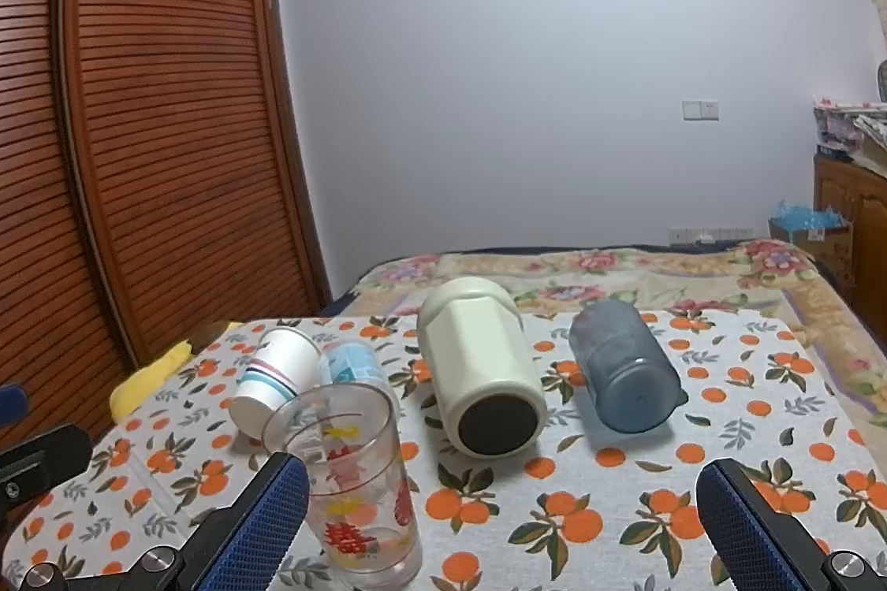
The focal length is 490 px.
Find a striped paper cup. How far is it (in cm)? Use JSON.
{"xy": [274, 380], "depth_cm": 35.8}
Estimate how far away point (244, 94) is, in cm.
108.4
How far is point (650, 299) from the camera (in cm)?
116.5
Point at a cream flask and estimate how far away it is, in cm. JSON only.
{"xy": [479, 377], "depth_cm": 30.2}
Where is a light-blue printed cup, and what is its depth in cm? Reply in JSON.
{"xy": [352, 363], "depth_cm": 35.9}
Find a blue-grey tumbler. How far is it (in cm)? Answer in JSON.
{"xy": [623, 377], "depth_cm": 31.4}
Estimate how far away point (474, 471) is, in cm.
31.9
